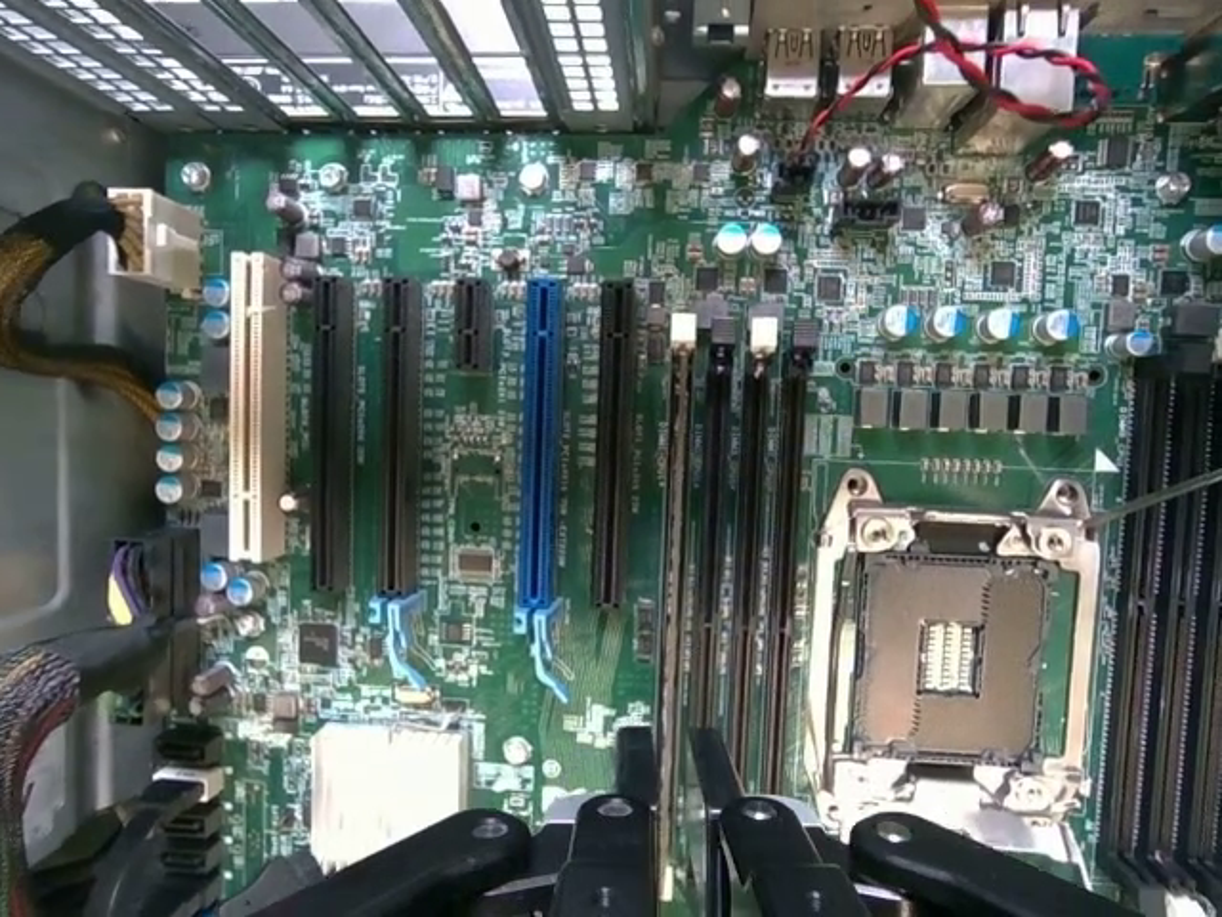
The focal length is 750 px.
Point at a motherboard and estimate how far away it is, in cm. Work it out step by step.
Position in the image: (569, 440)
Edge pixels: (159, 484), (1128, 462)
Apparent size = sqrt((1128 - 159)^2 + (484 - 462)^2) = 969 px
Physical size: about 27.3 cm
Depth = focal length * physical size / apparent size = 750 * 27.3 / 969 = 21.1 cm
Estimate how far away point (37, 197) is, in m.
0.187
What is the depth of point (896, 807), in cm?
20.8
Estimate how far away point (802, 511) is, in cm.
21.1
